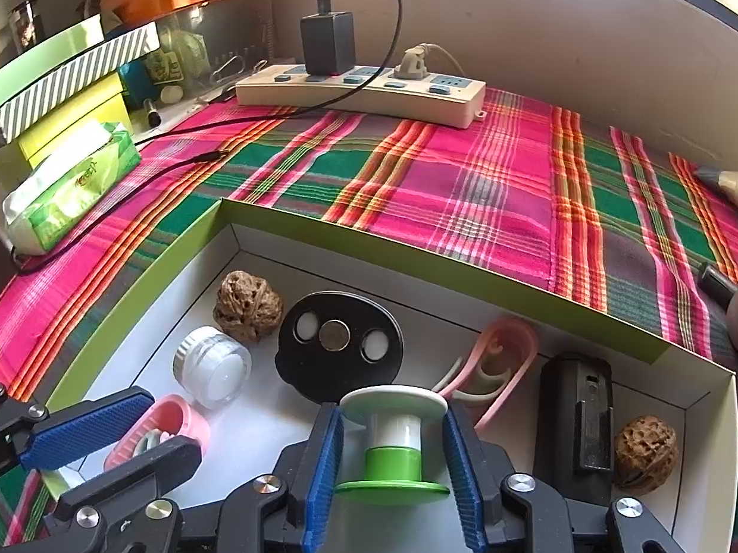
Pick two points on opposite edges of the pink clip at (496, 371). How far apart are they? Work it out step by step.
Real size ≈ 2.0 cm
Opposite edges: (472, 350), (514, 387)
Size in the image = √((514 − 472)² + (387 − 350)²) = 56 px
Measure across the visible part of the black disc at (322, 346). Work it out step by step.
Real size ≈ 4.6 cm
Opposite edges: (278, 339), (401, 359)
Size in the image = √((401 − 278)² + (359 − 339)²) = 125 px
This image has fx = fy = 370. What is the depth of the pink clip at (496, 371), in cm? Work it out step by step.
Depth = focal length × real size ÷ size in the image = 370 × 2.0 ÷ 56 = 13.2 cm
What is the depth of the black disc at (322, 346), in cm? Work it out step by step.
Depth = focal length × real size ÷ size in the image = 370 × 4.6 ÷ 125 = 13.6 cm
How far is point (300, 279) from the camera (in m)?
0.17
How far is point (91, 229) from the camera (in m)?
0.21
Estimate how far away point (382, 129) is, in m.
0.27
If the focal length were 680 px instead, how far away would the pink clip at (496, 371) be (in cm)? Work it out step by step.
Depth = focal length × real size ÷ size in the image = 680 × 2.0 ÷ 56 = 24.3 cm
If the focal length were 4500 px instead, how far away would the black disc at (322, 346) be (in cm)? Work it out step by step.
Depth = focal length × real size ÷ size in the image = 4500 × 4.6 ÷ 125 = 165.6 cm
